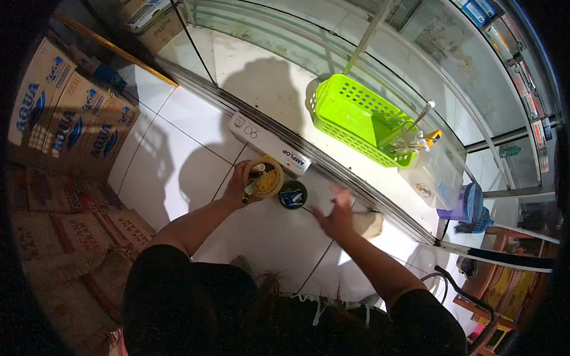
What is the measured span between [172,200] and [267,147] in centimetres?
38.6

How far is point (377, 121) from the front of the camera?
1.507 ft

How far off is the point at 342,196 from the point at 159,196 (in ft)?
1.952

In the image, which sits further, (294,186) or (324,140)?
(294,186)

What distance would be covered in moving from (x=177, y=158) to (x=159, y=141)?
4.63 inches

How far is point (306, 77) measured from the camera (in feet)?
1.514

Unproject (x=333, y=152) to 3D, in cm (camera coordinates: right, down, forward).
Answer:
(12.4, -6.5, 45.3)

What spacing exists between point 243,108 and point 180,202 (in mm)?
371

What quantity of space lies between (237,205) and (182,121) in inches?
15.11

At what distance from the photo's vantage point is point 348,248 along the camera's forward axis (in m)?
0.356

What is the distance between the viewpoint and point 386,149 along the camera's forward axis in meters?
0.427

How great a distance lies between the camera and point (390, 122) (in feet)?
1.414

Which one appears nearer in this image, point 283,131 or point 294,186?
point 283,131

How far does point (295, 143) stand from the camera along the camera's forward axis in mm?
450

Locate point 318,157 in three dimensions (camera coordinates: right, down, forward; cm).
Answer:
(8.3, -5.1, 45.4)

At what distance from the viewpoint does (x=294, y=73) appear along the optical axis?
459 millimetres

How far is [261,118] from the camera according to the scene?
44.9 cm

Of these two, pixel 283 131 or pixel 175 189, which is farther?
pixel 175 189

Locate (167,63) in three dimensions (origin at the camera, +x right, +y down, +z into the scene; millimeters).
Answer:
(-400, -382, 436)

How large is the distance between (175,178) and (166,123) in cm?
21.3

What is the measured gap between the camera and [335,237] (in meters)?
0.368
